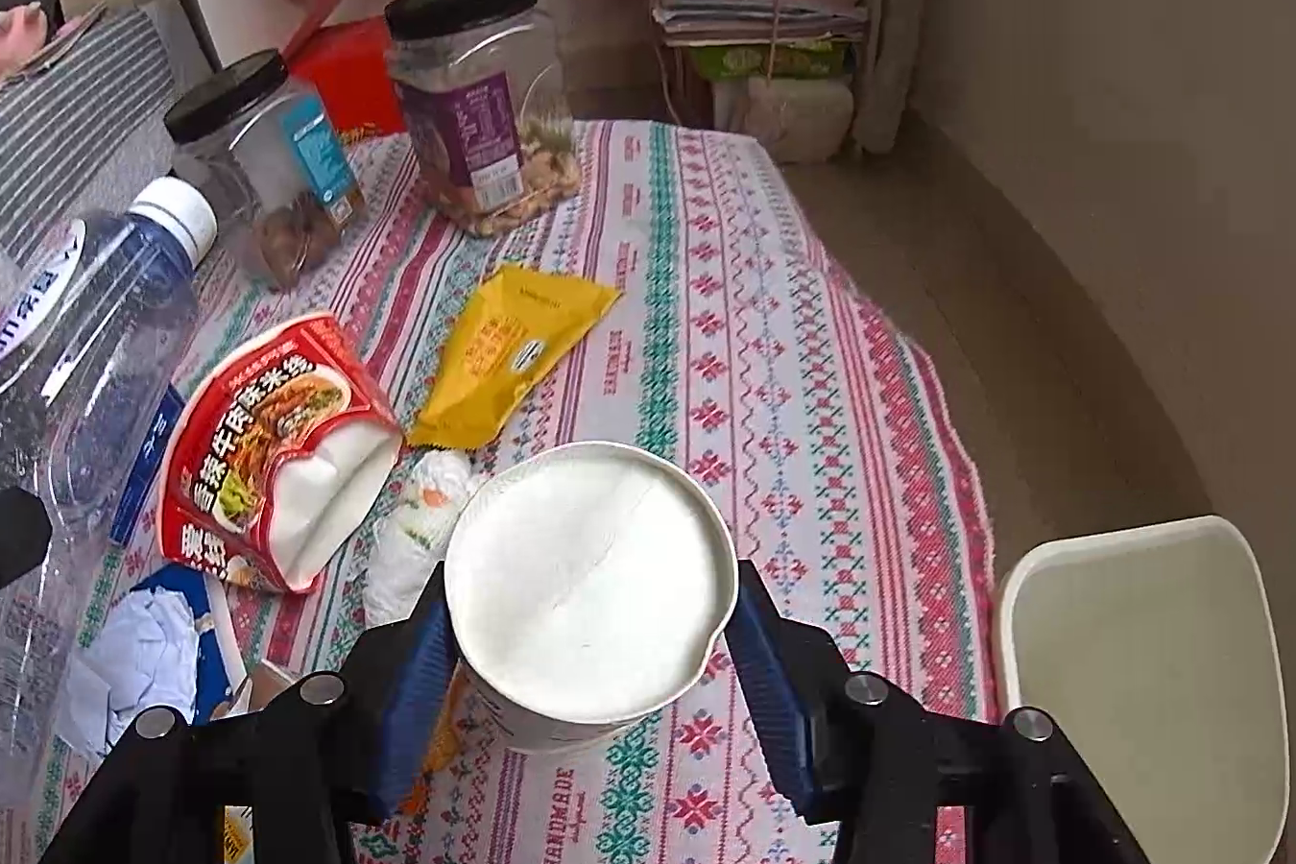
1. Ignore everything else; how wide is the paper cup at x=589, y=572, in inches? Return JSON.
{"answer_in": 2.1}
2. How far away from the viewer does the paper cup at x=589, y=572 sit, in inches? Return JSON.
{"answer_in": 3.9}
